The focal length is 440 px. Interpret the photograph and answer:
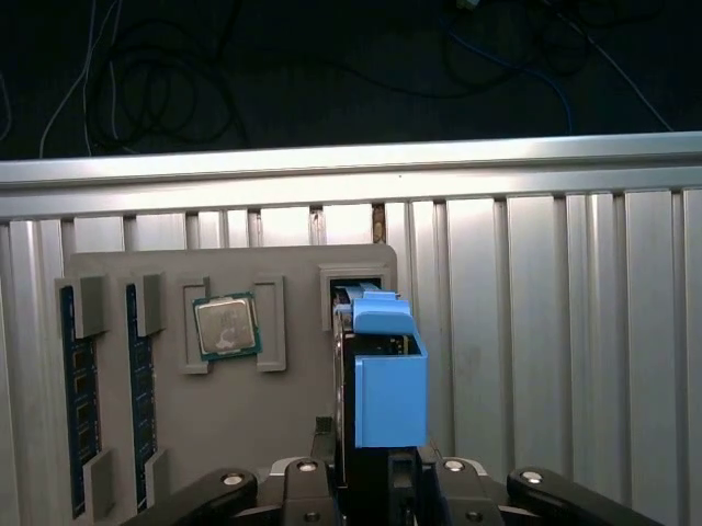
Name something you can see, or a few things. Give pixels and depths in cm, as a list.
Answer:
- ribbed metal table (547,330): 28.6 cm
- grey tray (285,407): 27.3 cm
- CPU (228,326): 25.8 cm

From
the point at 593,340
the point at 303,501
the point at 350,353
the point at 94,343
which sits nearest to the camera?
the point at 303,501

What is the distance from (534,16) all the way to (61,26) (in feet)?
3.954

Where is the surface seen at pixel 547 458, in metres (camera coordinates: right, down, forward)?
(0.132, 0.128, 0.289)

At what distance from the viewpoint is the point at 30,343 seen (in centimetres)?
27.6

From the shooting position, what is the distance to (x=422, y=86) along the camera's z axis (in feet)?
3.629

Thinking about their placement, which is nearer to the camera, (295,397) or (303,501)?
(303,501)

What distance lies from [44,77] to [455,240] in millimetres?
1258

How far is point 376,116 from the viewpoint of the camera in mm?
1105

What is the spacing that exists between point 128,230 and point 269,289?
10.1 cm

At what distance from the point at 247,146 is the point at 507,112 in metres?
0.675

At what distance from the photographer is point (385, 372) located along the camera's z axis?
11.0 centimetres

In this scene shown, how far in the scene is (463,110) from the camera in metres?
1.113

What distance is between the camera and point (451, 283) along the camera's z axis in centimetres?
28.3

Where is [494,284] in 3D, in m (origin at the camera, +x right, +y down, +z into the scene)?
(0.094, 0.010, 0.284)

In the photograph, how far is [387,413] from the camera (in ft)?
0.360

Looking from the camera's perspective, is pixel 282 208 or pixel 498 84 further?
pixel 498 84

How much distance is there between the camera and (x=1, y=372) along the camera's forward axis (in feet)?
0.905
